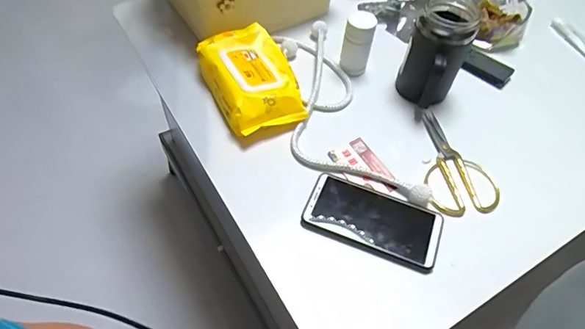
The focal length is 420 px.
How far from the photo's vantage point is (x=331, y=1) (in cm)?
71.7

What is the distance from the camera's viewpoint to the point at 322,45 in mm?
665

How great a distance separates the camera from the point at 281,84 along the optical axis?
0.566 metres

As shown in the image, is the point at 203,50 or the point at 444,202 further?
the point at 203,50

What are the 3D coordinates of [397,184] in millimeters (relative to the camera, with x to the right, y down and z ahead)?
(130, 25, 519)

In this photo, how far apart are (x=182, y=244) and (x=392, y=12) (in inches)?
35.04

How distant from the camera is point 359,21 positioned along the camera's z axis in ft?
1.897

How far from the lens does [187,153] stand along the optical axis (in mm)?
1008

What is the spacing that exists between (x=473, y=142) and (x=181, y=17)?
1.756ft

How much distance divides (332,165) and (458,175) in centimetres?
16.2

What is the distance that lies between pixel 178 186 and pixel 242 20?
0.646 metres

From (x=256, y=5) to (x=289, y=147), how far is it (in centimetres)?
24.2

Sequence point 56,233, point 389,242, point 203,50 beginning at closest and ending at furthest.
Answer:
point 389,242
point 203,50
point 56,233

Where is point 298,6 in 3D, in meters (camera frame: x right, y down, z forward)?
(0.010, -0.260, 0.685)

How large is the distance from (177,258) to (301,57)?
0.878m

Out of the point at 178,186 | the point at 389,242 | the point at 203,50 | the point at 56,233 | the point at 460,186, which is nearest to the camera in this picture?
the point at 389,242

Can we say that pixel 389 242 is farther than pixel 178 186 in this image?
No

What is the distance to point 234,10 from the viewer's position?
2.030ft

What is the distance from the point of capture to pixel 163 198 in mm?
1217

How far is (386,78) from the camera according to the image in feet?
2.106

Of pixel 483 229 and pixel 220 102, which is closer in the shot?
pixel 483 229

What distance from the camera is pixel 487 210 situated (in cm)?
51.1

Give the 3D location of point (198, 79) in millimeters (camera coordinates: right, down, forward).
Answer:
(-137, -124, 608)
